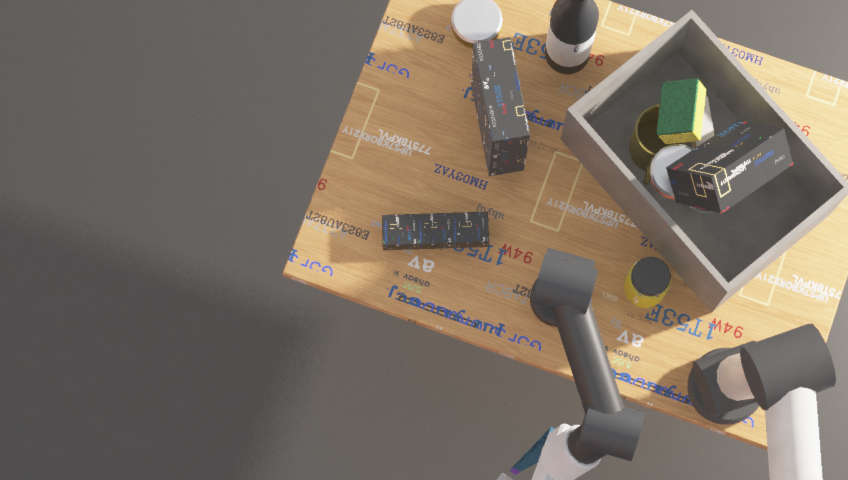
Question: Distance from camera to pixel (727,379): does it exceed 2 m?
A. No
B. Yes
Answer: B

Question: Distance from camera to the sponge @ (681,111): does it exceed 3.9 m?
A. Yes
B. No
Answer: B

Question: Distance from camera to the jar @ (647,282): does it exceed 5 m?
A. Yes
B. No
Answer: B

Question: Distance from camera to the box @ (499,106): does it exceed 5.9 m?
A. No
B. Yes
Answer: A

